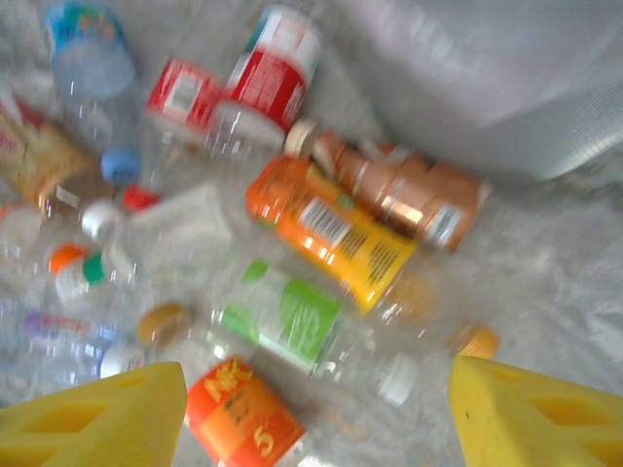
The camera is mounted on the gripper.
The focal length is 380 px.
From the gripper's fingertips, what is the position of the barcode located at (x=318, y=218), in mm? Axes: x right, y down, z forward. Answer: (3, -46, 172)
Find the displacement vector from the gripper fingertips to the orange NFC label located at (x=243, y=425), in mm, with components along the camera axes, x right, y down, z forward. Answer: (-46, 90, 154)
